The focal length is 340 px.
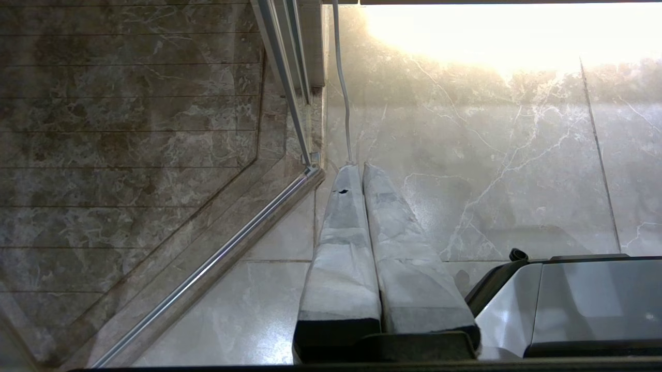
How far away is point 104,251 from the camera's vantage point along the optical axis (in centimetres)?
59.0

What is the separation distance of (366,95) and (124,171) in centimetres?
49.5

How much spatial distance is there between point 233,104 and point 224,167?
0.450 ft

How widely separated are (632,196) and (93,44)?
113.4 centimetres

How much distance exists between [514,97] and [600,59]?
0.701 ft

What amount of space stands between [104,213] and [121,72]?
30.2 centimetres

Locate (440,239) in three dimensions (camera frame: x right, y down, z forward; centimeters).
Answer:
(21.2, 8.8, 60.8)

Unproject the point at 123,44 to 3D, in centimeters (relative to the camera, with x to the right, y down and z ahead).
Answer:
(-43.4, -31.8, 71.1)

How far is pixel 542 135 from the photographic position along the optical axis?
0.652 m

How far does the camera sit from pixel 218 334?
22.17 inches

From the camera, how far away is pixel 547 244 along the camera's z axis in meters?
0.601

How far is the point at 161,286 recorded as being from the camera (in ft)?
1.873

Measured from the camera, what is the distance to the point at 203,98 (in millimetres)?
672

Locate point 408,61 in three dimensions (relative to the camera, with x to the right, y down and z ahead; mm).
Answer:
(176, -280, 703)

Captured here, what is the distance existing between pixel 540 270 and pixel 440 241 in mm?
245

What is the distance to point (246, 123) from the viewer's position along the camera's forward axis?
2.154ft

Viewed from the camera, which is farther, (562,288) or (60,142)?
(60,142)

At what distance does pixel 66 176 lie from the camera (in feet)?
2.061

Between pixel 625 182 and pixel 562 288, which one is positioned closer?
pixel 562 288

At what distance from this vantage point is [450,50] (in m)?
0.707

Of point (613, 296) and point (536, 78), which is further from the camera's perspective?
point (536, 78)
